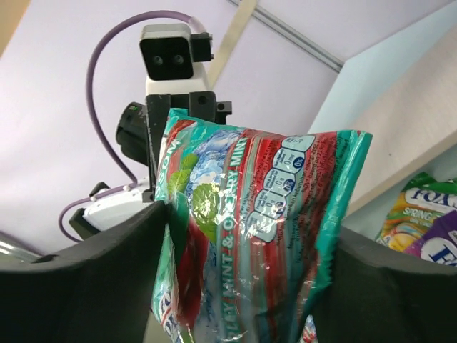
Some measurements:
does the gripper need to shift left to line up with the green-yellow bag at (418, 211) No.
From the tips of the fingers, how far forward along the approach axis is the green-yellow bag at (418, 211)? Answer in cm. 10.6
